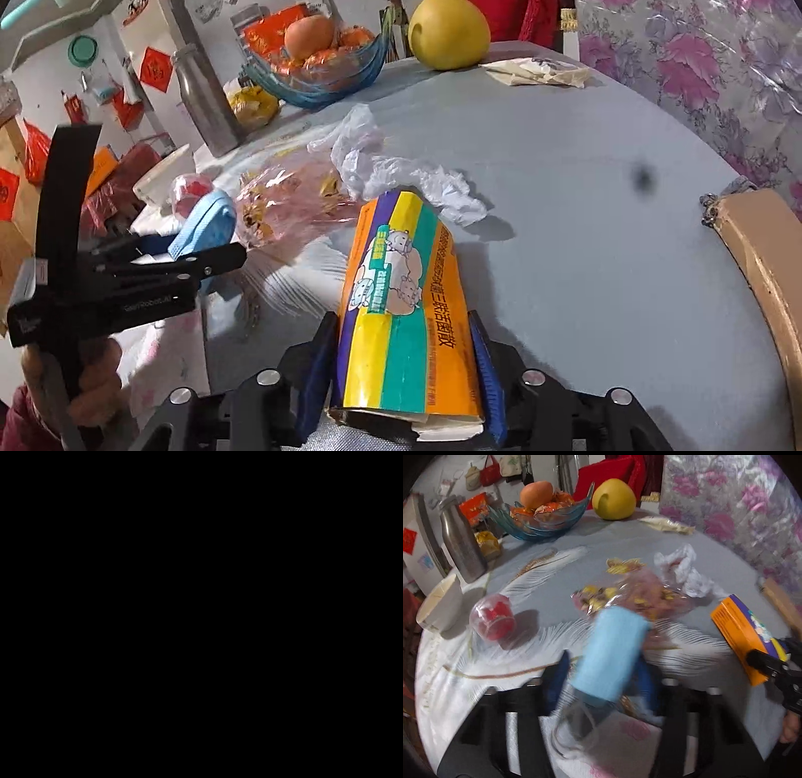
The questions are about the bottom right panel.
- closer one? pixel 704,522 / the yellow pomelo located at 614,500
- The yellow pomelo located at 614,500
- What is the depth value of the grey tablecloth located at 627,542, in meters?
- 0.287 m
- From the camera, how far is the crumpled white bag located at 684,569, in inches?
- 5.7 in
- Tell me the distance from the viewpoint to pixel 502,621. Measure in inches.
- 5.2 in
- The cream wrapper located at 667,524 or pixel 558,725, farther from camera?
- The cream wrapper located at 667,524
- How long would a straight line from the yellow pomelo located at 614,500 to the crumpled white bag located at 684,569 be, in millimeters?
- 316 mm
